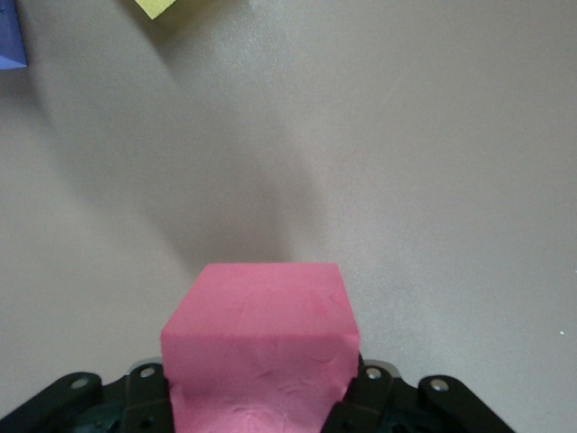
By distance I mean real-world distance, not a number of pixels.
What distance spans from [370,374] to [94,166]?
0.201m

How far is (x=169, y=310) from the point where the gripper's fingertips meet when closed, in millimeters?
99

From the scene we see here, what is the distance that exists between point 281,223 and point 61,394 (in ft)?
0.478

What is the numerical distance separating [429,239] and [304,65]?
134 mm

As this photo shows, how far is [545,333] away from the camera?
0.773 ft

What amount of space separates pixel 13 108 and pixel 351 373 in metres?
0.245

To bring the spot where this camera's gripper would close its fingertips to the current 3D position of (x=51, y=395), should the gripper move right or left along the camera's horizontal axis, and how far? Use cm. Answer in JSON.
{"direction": "left", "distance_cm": 5.9}

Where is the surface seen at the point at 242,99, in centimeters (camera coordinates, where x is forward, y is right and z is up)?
(21.2, -2.9, 7.3)

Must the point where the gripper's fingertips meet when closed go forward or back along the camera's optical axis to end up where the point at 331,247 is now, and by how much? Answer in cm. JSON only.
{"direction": "forward", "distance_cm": 6.2}

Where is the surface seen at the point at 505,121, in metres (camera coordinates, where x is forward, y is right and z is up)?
(0.214, 0.133, 0.061)

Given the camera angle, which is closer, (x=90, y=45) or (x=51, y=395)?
(x=51, y=395)

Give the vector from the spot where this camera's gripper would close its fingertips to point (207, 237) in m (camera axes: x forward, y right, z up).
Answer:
(0.061, -0.043, 0.051)

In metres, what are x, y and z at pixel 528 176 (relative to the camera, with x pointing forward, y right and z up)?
(0.220, 0.151, 0.028)

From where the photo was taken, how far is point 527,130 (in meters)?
0.215

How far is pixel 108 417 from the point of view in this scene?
103mm

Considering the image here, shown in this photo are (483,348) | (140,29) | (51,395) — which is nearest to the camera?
(51,395)

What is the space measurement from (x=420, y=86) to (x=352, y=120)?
4.6 centimetres

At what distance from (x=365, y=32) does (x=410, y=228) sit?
12.3 cm

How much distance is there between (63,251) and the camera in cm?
22.6

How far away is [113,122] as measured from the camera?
214 mm

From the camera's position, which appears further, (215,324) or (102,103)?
(102,103)

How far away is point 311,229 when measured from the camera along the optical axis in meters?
0.224

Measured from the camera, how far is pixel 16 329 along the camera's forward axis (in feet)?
0.769

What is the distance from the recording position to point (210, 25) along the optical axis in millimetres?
206

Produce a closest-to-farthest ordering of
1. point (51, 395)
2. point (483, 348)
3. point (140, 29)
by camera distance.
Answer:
point (51, 395), point (140, 29), point (483, 348)

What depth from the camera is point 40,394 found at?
101 mm

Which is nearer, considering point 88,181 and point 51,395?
point 51,395
